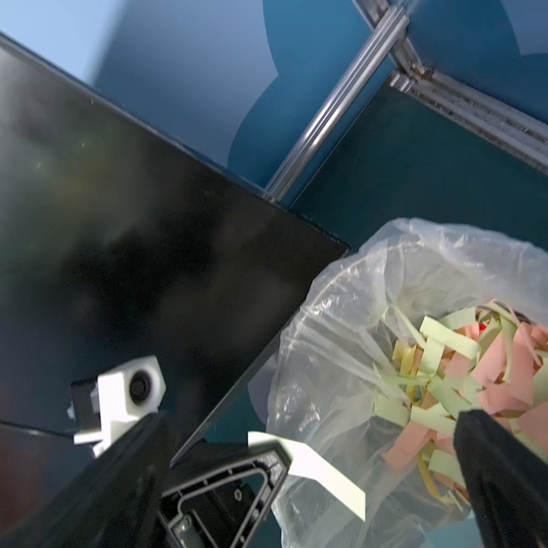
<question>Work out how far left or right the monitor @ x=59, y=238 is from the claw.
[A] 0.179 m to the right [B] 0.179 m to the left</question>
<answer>B</answer>
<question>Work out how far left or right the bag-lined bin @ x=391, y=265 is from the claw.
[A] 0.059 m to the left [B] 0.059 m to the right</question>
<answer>B</answer>
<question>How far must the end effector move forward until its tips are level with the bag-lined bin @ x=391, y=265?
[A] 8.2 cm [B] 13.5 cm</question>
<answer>B</answer>
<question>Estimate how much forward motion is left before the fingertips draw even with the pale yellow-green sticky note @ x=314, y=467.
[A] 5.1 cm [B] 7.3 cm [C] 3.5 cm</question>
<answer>A</answer>
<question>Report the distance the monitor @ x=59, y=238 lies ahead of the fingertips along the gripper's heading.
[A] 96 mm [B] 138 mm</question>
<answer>B</answer>
